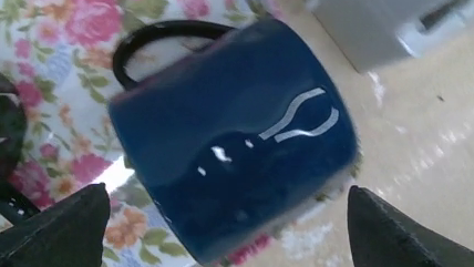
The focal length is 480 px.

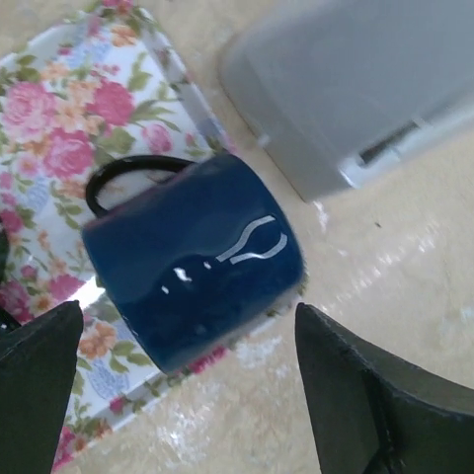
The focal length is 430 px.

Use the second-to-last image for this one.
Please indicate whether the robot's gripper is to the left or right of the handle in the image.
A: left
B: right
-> B: right
